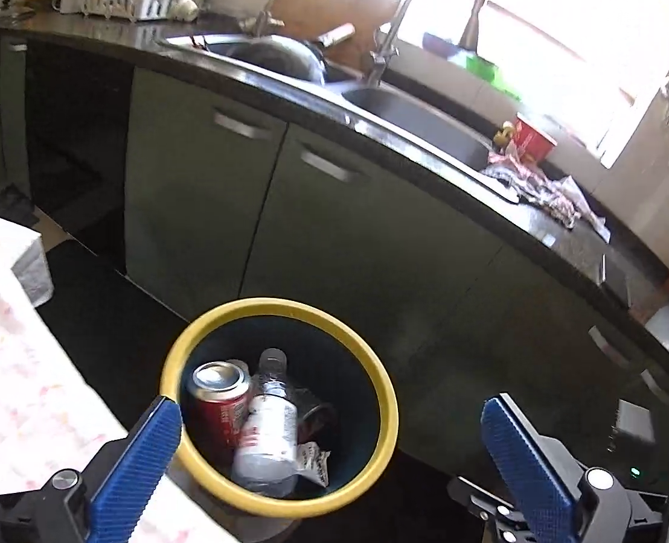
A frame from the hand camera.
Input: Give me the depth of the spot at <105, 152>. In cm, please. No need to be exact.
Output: 80 centimeters from the camera.
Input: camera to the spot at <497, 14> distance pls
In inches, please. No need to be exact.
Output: I'd estimate 32 inches.
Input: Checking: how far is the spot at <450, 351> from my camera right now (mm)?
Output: Depth: 714 millimeters.
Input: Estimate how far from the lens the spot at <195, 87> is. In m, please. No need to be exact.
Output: Roughly 0.61 meters from the viewpoint.
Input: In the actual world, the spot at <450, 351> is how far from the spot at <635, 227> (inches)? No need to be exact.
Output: approx 32 inches
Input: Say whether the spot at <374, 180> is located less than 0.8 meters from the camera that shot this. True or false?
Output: True.
